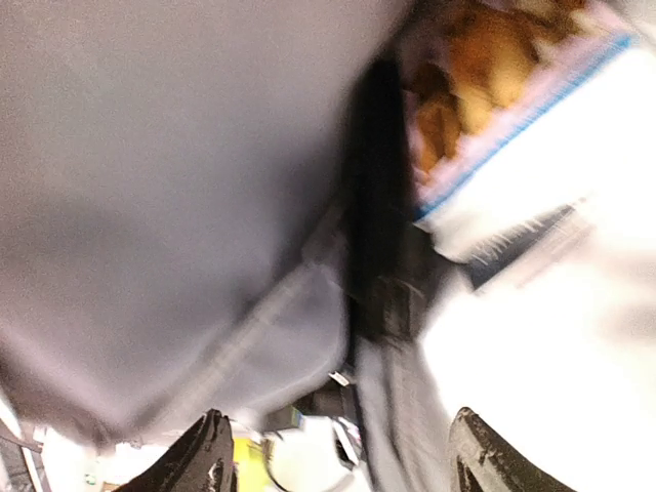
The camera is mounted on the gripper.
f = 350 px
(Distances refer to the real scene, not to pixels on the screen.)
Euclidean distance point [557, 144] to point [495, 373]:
5in
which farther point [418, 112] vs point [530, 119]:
point [418, 112]
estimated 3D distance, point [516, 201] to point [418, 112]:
4in
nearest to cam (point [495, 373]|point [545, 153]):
point [545, 153]
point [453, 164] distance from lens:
7in
